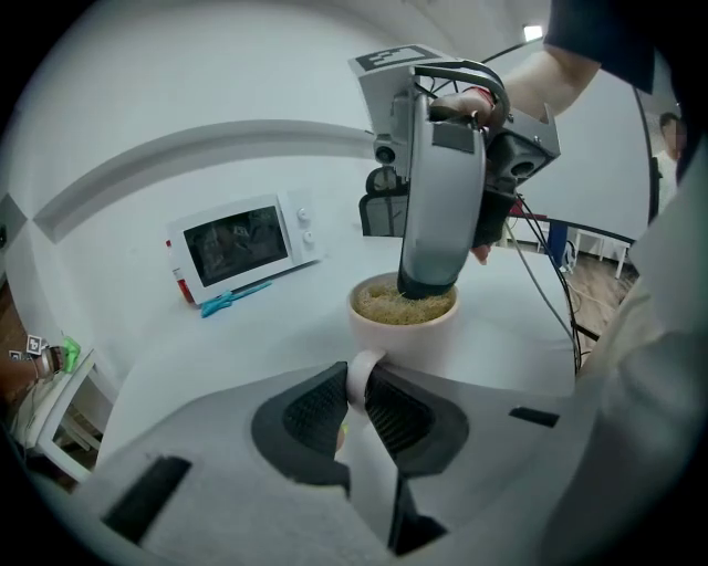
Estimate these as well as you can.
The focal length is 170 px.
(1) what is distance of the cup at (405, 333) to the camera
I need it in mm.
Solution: 98
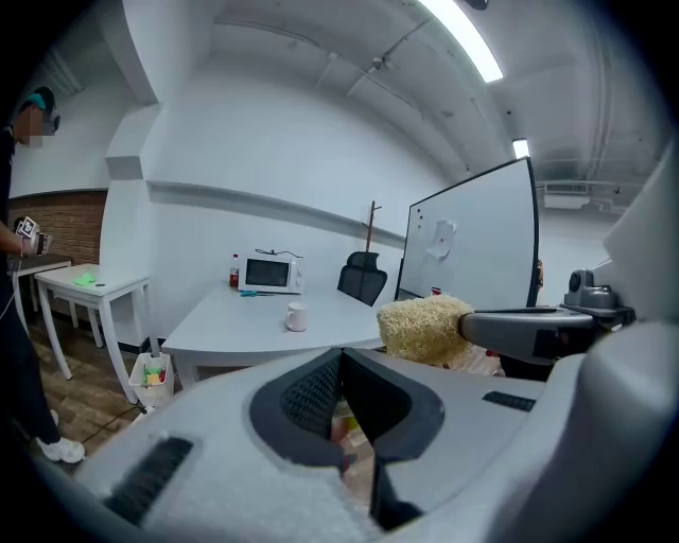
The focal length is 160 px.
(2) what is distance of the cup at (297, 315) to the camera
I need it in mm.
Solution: 567
